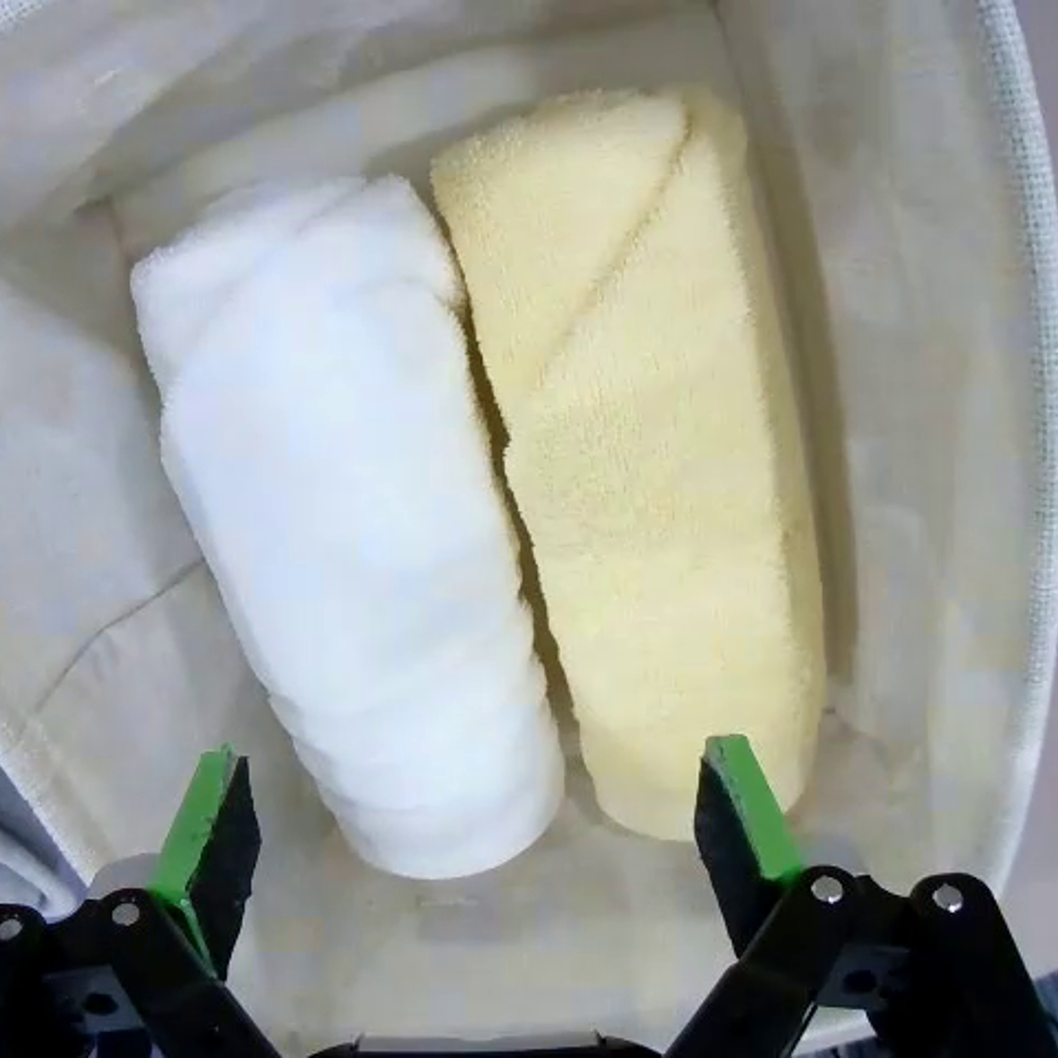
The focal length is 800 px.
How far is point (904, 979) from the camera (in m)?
0.09
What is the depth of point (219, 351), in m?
0.18
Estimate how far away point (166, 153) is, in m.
0.21
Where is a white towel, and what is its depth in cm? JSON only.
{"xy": [344, 532], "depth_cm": 20.1}
